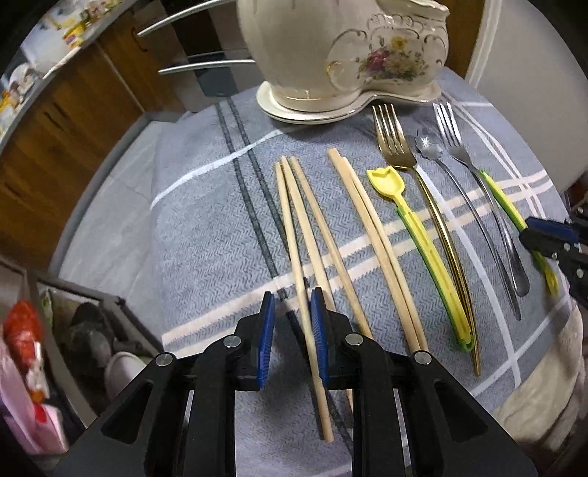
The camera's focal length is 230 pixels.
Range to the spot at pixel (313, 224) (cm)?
15
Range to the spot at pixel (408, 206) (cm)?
14
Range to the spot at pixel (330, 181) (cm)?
16
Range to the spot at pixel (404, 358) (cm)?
7
